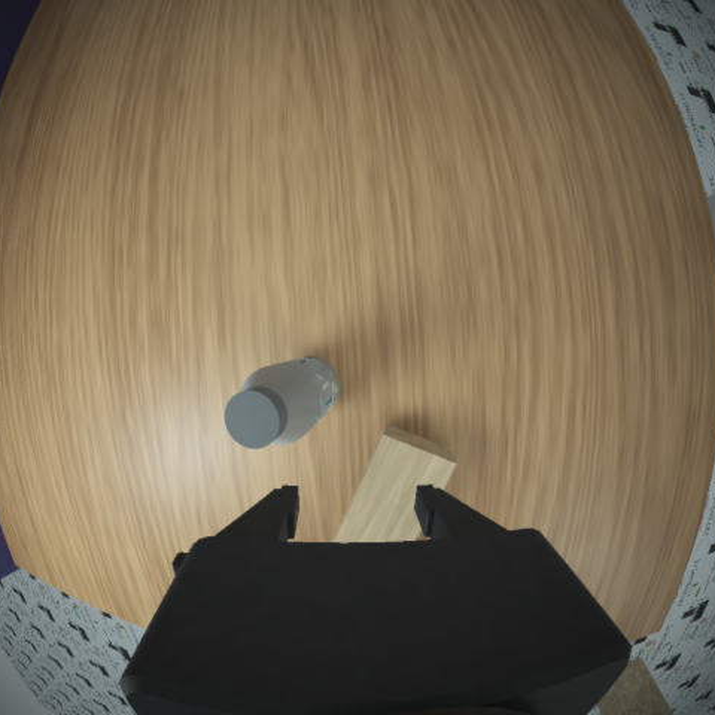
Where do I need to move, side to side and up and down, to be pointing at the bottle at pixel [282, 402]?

3.5 centimetres left and 2.1 centimetres up to line up with the bottle at pixel [282, 402].

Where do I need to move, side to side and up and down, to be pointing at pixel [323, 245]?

1.7 centimetres left and 11.7 centimetres up to line up with pixel [323, 245].

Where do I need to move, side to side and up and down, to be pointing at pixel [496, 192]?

12.1 centimetres right and 16.3 centimetres up to line up with pixel [496, 192].

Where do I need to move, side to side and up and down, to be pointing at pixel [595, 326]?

20.2 centimetres right and 5.9 centimetres up to line up with pixel [595, 326].

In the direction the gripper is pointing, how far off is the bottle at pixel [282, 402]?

About 5.8 centimetres along the axis.

